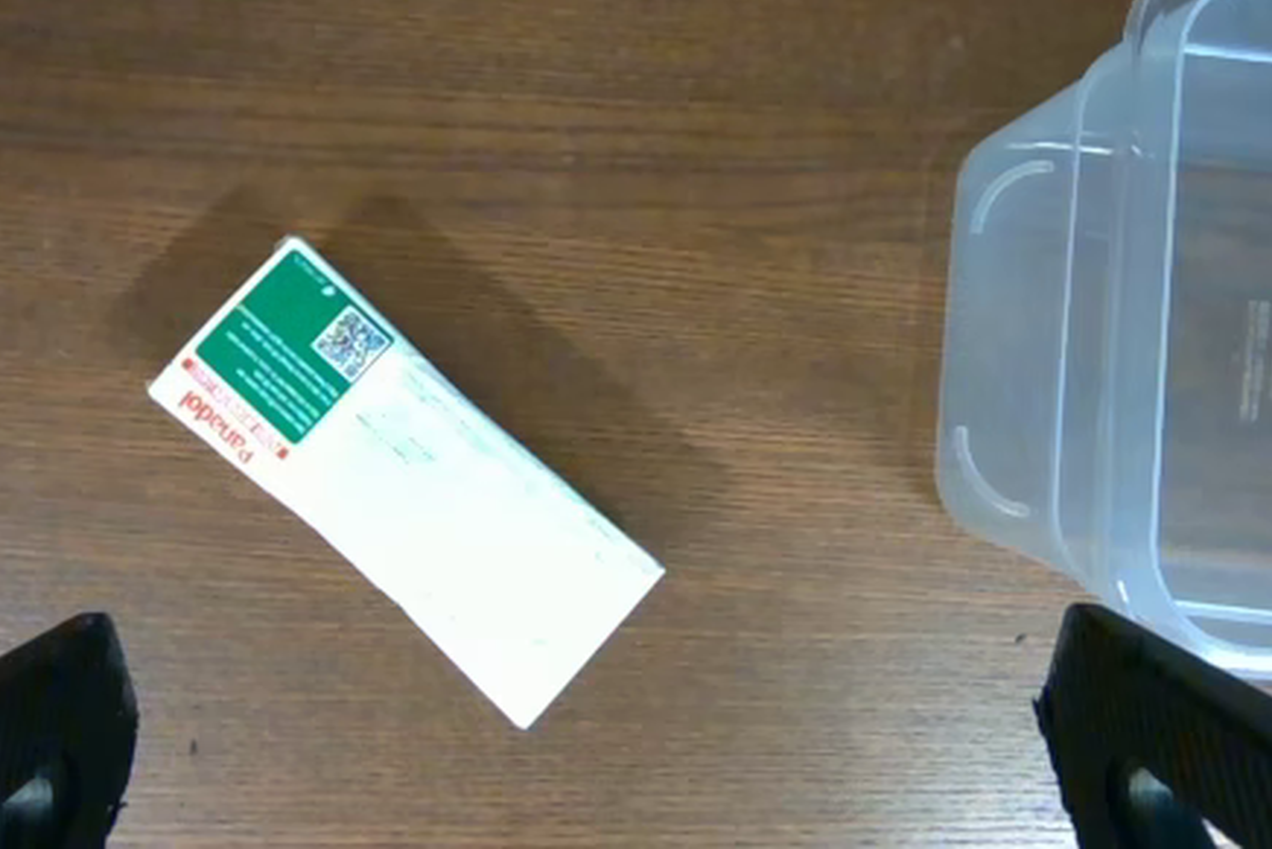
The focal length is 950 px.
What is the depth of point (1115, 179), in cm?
17.9
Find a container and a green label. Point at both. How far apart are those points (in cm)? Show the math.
Container: pixel (1232, 386), depth ≈ 27.1 cm
Green label: pixel (299, 339), depth ≈ 22.3 cm
Difference in the image plane ≈ 25.4 cm
Depth difference = 27.1 − 22.3 = 4.8 cm
Straight-line distance = √(difference in the image plane² + depth difference²) = √(25.4² + 4.8²) = 25.8 cm
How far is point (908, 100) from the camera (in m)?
0.271
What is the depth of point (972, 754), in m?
0.259
